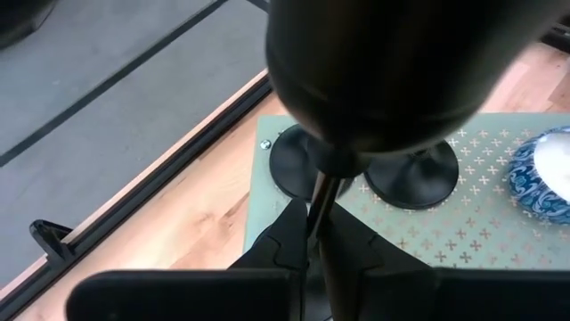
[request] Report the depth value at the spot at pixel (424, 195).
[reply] 20.6 cm
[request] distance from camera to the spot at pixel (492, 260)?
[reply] 19.7 cm
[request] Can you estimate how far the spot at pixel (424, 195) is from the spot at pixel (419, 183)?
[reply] 1.0 cm
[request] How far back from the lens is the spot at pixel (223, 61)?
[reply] 175.8 cm
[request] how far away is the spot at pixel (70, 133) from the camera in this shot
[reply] 160.9 cm
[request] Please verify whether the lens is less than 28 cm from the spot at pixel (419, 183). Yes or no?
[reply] Yes
